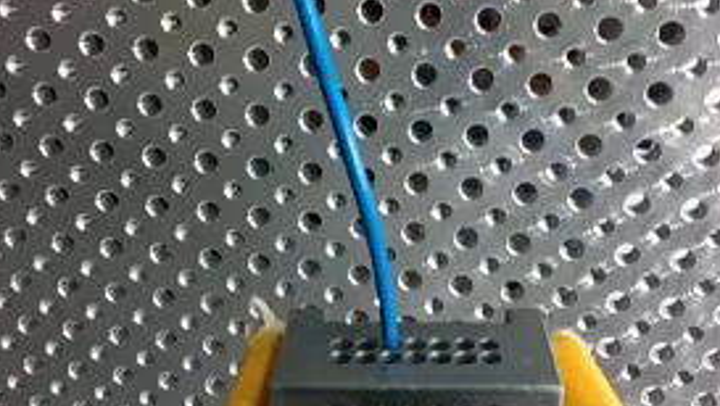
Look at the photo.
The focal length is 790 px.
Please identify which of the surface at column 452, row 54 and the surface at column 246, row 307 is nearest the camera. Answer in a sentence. The surface at column 452, row 54 is closer to the camera.
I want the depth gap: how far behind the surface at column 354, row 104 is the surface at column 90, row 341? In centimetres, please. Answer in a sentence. I'd say 5.5 cm.
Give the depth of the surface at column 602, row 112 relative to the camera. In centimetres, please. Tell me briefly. Roughly 27.5 cm from the viewpoint.
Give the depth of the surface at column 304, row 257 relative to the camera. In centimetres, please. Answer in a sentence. The camera is 31.3 cm from the surface at column 304, row 257.
